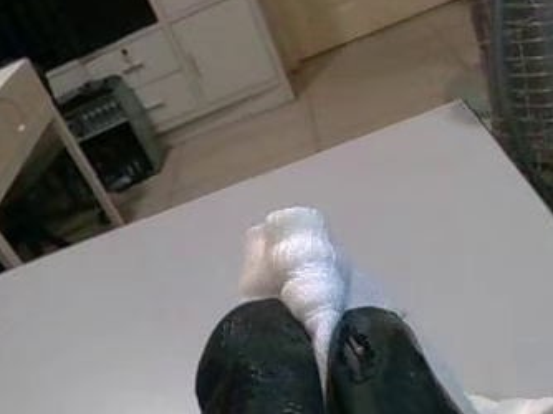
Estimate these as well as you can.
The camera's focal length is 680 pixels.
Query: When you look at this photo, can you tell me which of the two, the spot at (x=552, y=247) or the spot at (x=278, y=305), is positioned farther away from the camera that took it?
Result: The spot at (x=552, y=247).
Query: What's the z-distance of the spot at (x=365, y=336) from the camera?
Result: 7.8 centimeters.
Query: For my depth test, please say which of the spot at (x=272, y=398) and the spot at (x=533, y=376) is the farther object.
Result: The spot at (x=533, y=376).
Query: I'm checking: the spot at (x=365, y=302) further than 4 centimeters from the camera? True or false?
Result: True.
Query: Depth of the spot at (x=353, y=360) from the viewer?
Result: 7.5 centimeters.
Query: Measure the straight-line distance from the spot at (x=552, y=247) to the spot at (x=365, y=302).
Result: 32.6 centimeters.
